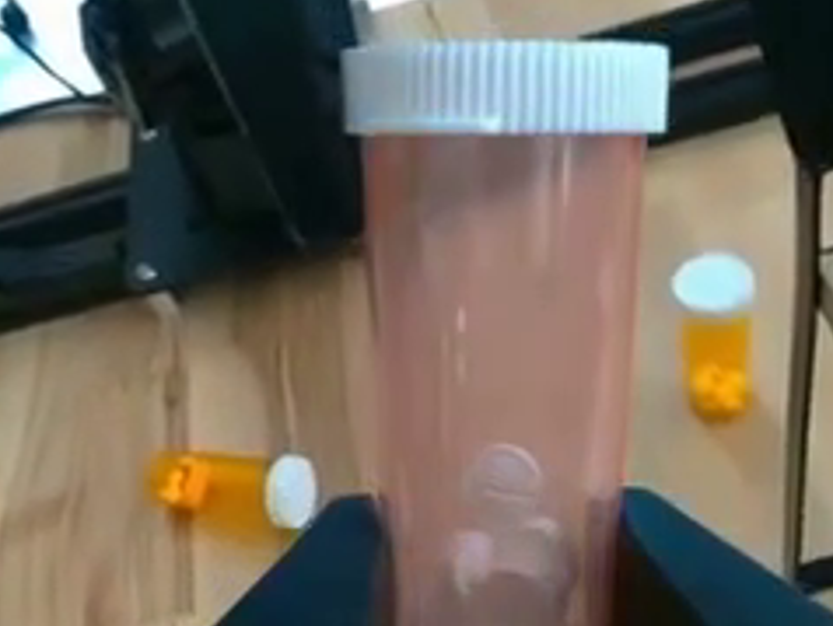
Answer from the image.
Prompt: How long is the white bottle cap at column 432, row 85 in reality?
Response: 3cm.

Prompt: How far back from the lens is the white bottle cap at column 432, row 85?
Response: 9cm.

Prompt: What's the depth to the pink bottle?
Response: 9cm.

